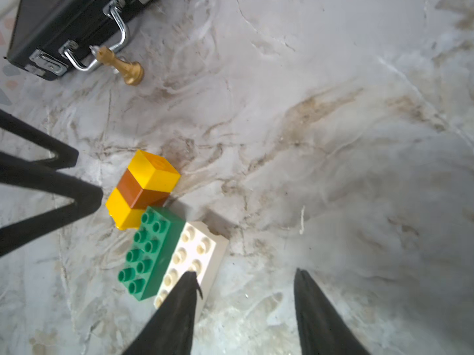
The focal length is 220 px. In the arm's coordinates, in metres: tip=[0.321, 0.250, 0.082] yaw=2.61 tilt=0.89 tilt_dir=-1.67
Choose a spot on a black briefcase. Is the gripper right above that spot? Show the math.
Black briefcase: at (71, 4)
Going straight down, the gripper lands at: (291, 265)
Gap right in the picture ~ -0.250 m
Gap up in the picture ~ 0.277 m
Picture right, in the arm's axes = (cos(yaw), sin(yaw)) = (cos(2.61), sin(2.61)) = (-0.862, 0.507)
Picture up, in the arm's axes = (-sin(yaw), cos(yaw)) = (-0.507, -0.862)
Move = gap right * picture right + gap up * picture up = -0.250 * (-0.862, 0.507) + 0.277 * (-0.507, -0.862) = (0.075, -0.366) m
New position = tip + move = (0.321, 0.250) + (0.075, -0.366) = (0.396, -0.116) m
Distance to move = sqrt(0.075**2 + (-0.366)**2) = 0.374 m
Lined up (within 0.02 m)? 0.374 >= 0.02, so no
